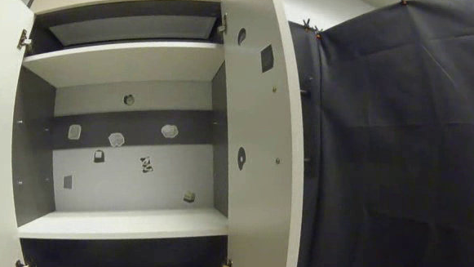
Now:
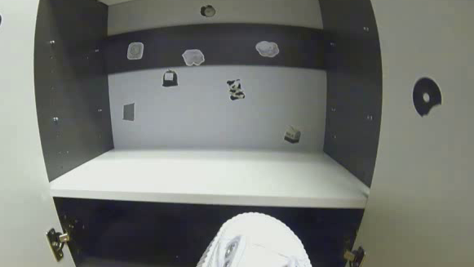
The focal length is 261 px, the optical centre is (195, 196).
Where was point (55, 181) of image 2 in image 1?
[21, 227]
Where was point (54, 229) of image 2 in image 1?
[19, 261]
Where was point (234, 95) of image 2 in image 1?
[145, 169]
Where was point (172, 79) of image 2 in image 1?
[101, 157]
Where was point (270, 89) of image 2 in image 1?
[172, 163]
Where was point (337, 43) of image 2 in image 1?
[218, 122]
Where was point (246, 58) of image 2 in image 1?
[155, 139]
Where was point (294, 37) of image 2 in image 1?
[189, 119]
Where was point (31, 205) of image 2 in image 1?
[6, 242]
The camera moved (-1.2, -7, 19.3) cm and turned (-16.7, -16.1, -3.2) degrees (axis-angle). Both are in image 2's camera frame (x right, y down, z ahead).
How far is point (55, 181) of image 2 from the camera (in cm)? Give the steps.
Same point in image 1: (21, 227)
Lens distortion: too large to triangulate
Estimated depth ≈ 38.9 cm
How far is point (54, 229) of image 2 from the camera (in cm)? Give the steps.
Same point in image 1: (19, 261)
Lens distortion: too large to triangulate
Estimated depth ≈ 37.8 cm
